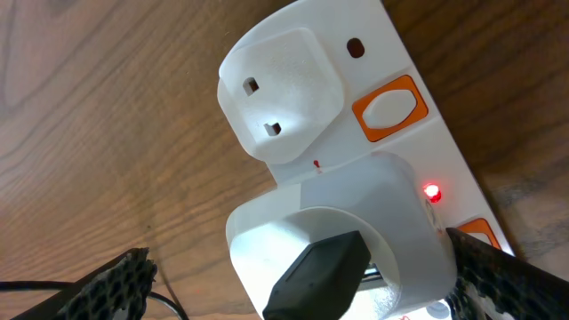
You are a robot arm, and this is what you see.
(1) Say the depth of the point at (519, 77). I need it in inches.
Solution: Around 3.8 in.
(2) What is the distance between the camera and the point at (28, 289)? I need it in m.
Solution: Depth: 0.142 m.
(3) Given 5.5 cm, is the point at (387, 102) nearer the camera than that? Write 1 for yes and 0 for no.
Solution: 0
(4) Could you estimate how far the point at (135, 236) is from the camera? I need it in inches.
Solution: About 8.5 in from the camera.
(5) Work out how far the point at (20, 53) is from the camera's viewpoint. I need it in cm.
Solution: The depth is 22.0 cm.
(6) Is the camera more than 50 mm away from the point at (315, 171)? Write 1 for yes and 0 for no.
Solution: 1
